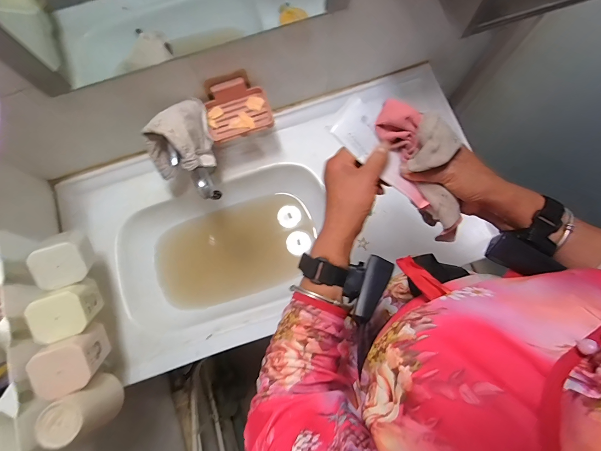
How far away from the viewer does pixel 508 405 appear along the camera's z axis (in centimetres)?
16.5

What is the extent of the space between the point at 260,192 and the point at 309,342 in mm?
478

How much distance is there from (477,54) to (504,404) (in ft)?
2.474

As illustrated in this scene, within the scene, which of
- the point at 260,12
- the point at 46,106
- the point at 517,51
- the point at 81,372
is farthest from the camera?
the point at 260,12

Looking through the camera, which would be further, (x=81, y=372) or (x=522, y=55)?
(x=522, y=55)

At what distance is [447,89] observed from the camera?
80.2 centimetres

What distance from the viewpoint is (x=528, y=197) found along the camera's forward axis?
1.113ft

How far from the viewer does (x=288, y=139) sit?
0.709 meters

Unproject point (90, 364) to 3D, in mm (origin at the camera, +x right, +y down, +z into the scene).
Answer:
(-297, 197, 432)

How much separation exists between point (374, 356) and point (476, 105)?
783 mm

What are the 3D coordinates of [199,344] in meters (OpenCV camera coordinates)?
(-0.202, 0.240, 0.614)

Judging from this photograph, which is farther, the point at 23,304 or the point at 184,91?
the point at 184,91

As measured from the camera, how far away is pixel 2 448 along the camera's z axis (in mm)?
401

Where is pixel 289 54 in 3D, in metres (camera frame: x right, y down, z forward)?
(-0.022, -0.358, 0.639)

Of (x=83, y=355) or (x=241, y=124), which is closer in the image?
(x=83, y=355)

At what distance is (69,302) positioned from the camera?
44.3 cm

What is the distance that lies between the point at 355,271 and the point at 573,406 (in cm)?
18.9

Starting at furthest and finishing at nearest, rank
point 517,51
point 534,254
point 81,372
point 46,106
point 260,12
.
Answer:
1. point 260,12
2. point 517,51
3. point 46,106
4. point 81,372
5. point 534,254

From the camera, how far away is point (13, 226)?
0.550 metres

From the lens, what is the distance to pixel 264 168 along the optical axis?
69.0cm

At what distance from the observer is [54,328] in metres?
0.435

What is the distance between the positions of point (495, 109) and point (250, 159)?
628 millimetres

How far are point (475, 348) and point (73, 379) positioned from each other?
0.496m
